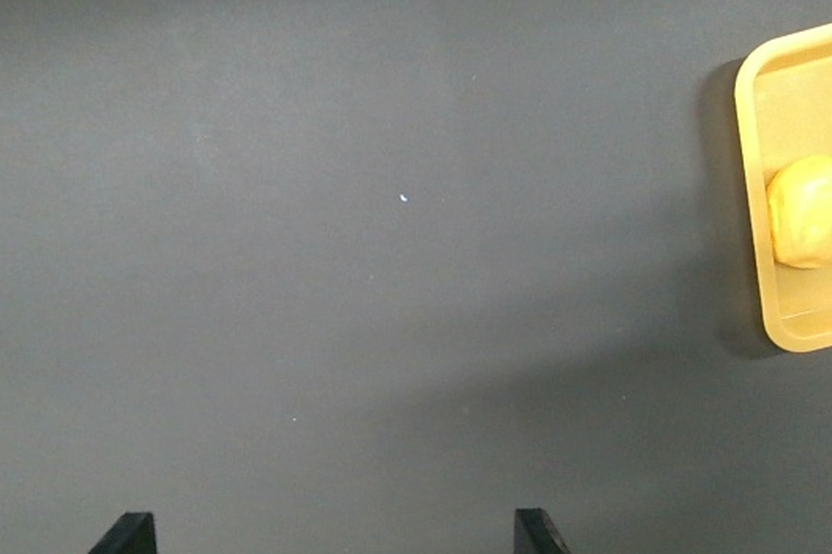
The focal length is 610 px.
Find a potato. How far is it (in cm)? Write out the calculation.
Position in the image: (813, 210)
Edge pixels: (808, 157), (817, 267)
Size in the image = sqrt((817 - 808)**2 + (267 - 157)**2) = 110 px
Physical size ~ 9.1 cm
Depth = focal length * physical size / size in the image = 610 * 9.1 / 110 = 50.5 cm
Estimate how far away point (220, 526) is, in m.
0.592
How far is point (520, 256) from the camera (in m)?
0.540
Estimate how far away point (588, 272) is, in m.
0.543
